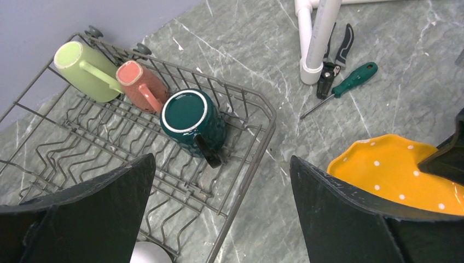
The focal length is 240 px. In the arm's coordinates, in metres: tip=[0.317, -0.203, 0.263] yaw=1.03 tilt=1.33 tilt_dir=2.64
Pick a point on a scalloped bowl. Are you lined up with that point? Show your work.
Scalloped bowl: at (376, 165)
Where the gripper would land if lowered straight down: (251, 210)
Error right in the image ≈ 0.183 m
Error up in the image ≈ 0.055 m
Image right, in the arm's axes = (cos(yaw), sin(yaw)) = (cos(1.03), sin(1.03)) = (0.515, 0.857)
Image up, in the arm's axes = (-sin(yaw), cos(yaw)) = (-0.857, 0.515)
Move = error right * image right + error up * image up = 0.183 * (0.515, 0.857) + 0.055 * (-0.857, 0.515) = (0.047, 0.185) m
Target = tip + move = (0.317, -0.203) + (0.047, 0.185) = (0.364, -0.018) m
Distance to move = sqrt(0.047^2 + 0.185^2) = 0.191 m
Lined up (within 0.02 m)? 0.191 >= 0.02, so no
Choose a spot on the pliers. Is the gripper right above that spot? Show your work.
Pliers: at (332, 68)
Where the gripper would land if lowered straight down: (251, 210)
Error right in the image ≈ 0.159 m
Error up in the image ≈ 0.247 m
Image right, in the arm's axes = (cos(yaw), sin(yaw)) = (cos(1.03), sin(1.03)) = (0.515, 0.857)
Image up, in the arm's axes = (-sin(yaw), cos(yaw)) = (-0.857, 0.515)
Move = error right * image right + error up * image up = 0.159 * (0.515, 0.857) + 0.247 * (-0.857, 0.515) = (-0.130, 0.263) m
Target = tip + move = (0.317, -0.203) + (-0.130, 0.263) = (0.187, 0.060) m
Distance to move = sqrt((-0.130)^2 + 0.263^2) = 0.293 m
Lined up (within 0.02 m)? 0.293 >= 0.02, so no
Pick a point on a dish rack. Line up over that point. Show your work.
Dish rack: at (84, 135)
Where the gripper would land if lowered straight down: (251, 210)
Error right in the image ≈ -0.331 m
Error up in the image ≈ 0.145 m
Image right, in the arm's axes = (cos(yaw), sin(yaw)) = (cos(1.03), sin(1.03)) = (0.515, 0.857)
Image up, in the arm's axes = (-sin(yaw), cos(yaw)) = (-0.857, 0.515)
Move = error right * image right + error up * image up = -0.331 * (0.515, 0.857) + 0.145 * (-0.857, 0.515) = (-0.295, -0.209) m
Target = tip + move = (0.317, -0.203) + (-0.295, -0.209) = (0.022, -0.412) m
Distance to move = sqrt((-0.295)^2 + (-0.209)^2) = 0.362 m
Already lined up (within 0.02 m)? 0.362 >= 0.02, so no
